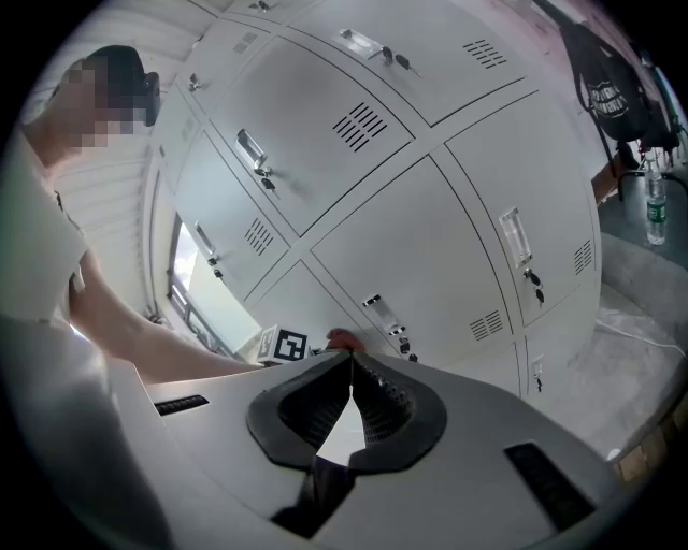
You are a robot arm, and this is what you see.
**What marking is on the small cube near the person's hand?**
It has a blocky black-and-white square pattern, like a printed marker tag.

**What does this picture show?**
A fisheye view past a black-tipped gripper shows a person in a dark cap beside a bank of grey metal lockers, with a dark bag and a plastic bottle off to the right.

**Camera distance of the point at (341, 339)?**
About 13.3 inches.

